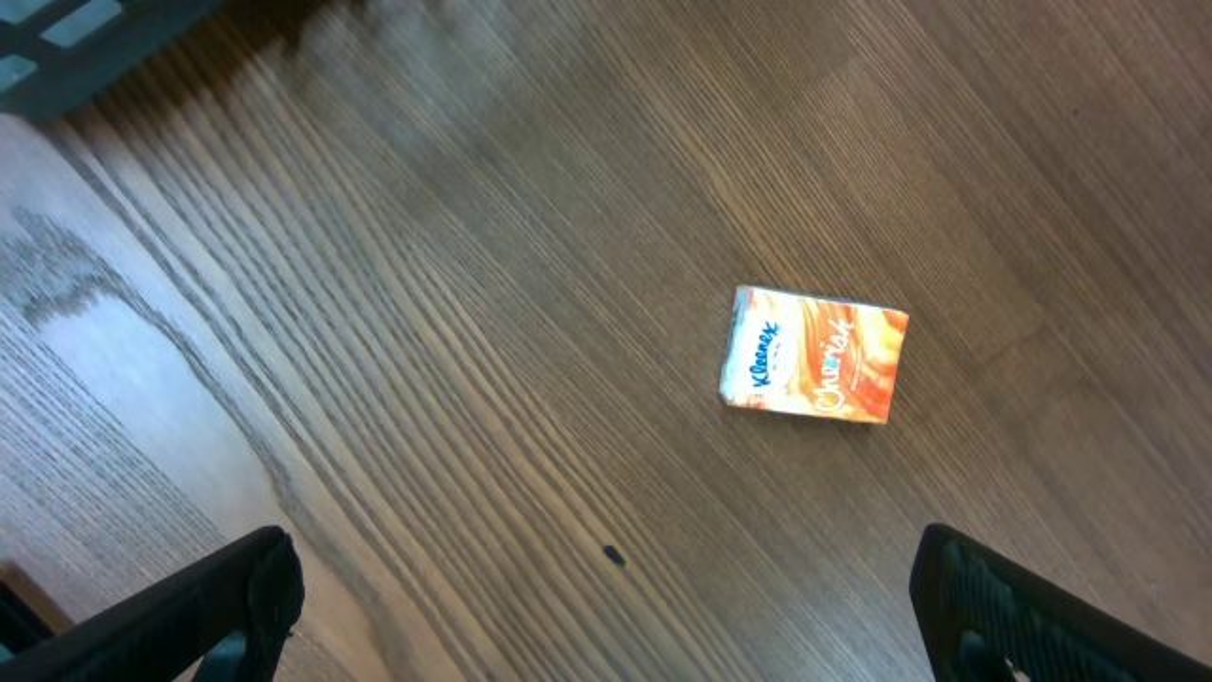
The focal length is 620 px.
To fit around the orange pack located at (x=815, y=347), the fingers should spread five centimetres.
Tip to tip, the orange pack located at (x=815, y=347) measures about seven centimetres.
